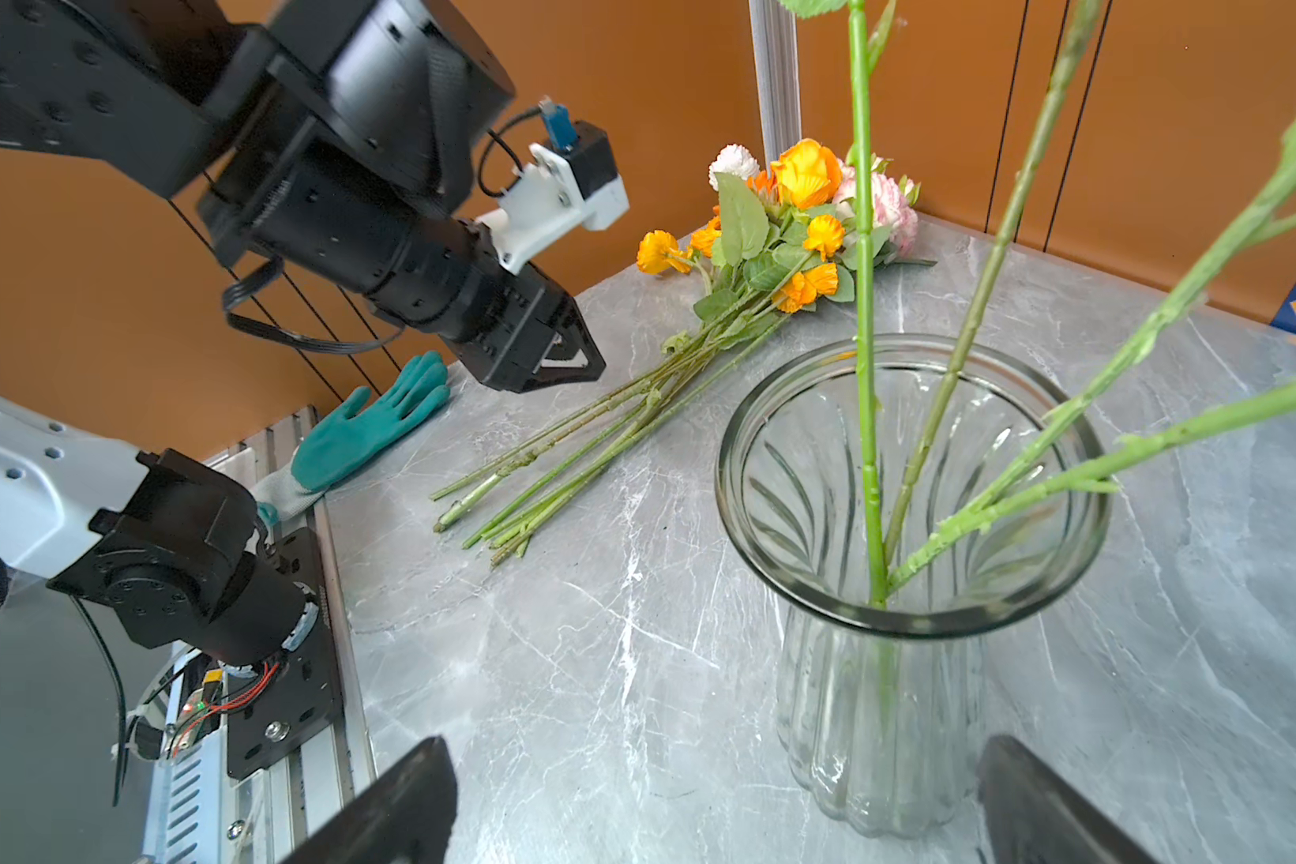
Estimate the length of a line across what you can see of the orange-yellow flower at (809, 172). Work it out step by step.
Physical size ≈ 6.1 cm
Endpoints: (779, 188), (837, 159)
Size in pixels = sqrt((837 - 779)^2 + (188 - 159)^2) = 65 px
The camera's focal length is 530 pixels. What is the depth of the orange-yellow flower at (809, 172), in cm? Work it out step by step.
Distance = focal length * physical size / size in pixels = 530 * 6.1 / 65 = 49.7 cm
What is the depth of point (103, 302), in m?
0.498
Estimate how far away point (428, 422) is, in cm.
56.7
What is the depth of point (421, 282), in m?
0.265
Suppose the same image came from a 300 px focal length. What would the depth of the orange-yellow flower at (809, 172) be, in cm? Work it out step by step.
Distance = focal length * physical size / size in pixels = 300 * 6.1 / 65 = 28.2 cm
